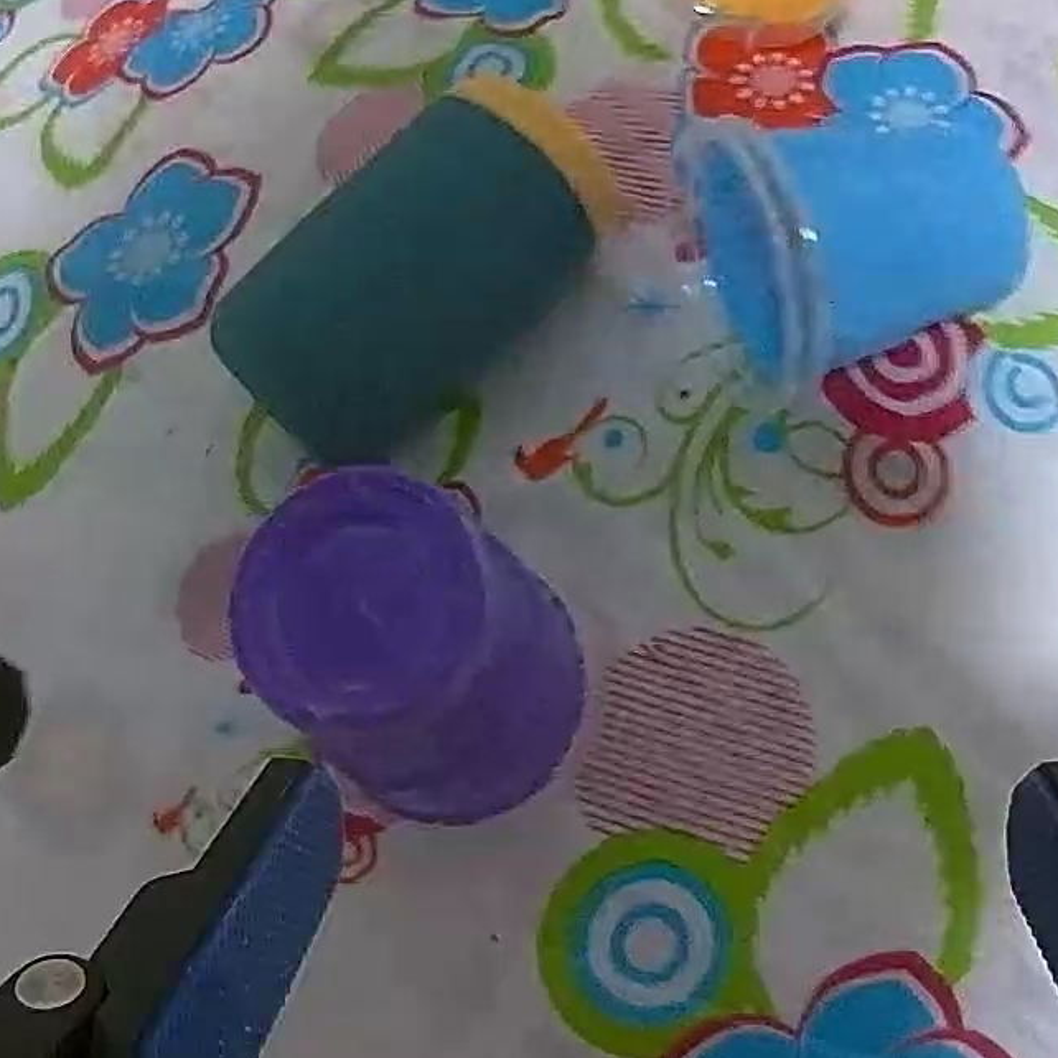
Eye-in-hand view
Question: From this photo, how wide is the blue cup? A rough figure will do. Tell me briefly.
Answer: The real width of the blue cup is roughly 59 millimetres.

